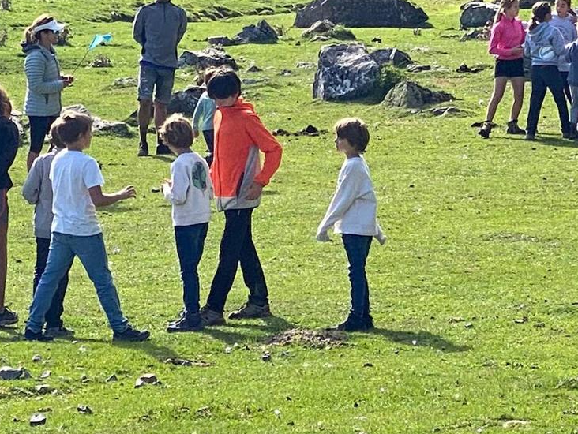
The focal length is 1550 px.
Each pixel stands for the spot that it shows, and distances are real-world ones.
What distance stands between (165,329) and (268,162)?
2.02m

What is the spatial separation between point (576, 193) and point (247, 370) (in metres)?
11.2

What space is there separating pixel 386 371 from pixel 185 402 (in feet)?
6.39

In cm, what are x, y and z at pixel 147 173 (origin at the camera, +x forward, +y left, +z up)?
(2764, 253, 77)

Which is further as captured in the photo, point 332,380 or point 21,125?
point 21,125

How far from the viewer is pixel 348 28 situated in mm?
46988

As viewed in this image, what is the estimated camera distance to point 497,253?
19.9m

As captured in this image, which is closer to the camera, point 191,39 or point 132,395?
point 132,395

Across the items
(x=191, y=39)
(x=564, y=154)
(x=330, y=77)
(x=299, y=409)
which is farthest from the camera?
(x=191, y=39)

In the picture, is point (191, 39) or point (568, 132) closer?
point (568, 132)

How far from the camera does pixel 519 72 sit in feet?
96.8

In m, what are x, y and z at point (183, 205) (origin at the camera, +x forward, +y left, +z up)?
(15.92, 1.08, 0.12)

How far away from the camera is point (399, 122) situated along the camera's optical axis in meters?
32.1

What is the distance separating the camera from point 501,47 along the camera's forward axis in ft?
96.3

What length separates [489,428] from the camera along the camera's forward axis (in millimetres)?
11724

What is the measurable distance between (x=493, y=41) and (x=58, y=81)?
32.2 feet

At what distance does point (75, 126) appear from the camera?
49.7 feet

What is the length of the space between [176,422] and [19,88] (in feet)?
83.6

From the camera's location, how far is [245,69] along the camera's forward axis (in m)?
38.9

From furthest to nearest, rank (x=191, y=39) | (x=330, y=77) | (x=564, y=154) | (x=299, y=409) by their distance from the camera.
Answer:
(x=191, y=39) > (x=330, y=77) > (x=564, y=154) > (x=299, y=409)

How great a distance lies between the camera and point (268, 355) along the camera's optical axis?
14546 mm

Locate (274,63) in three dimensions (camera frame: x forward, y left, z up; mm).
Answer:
(39978, 378, 3973)

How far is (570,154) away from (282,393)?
606 inches
